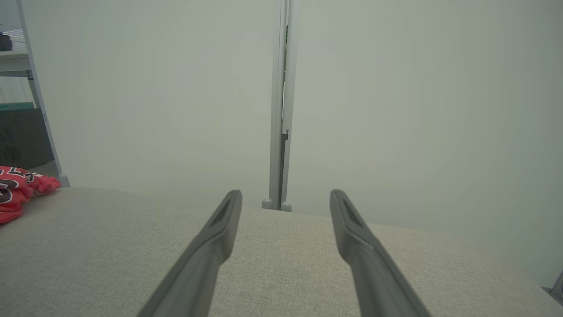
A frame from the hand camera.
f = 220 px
The point at (x=63, y=54) further away than the point at (x=432, y=173)? Yes.
The point at (x=206, y=75) further away than the point at (x=425, y=72)? Yes.
Distance of the point at (x=57, y=33) from the lens? Somewhere near 76.3 centimetres.
Could you check if the point at (x=272, y=164) is closer to the camera than 50 centimetres? No.
Let me know the depth of the point at (x=110, y=150). The camera is 88.4 centimetres from the point at (x=110, y=150).
Find the distance between the point at (x=110, y=150) and the point at (x=425, y=72). 115.7 centimetres
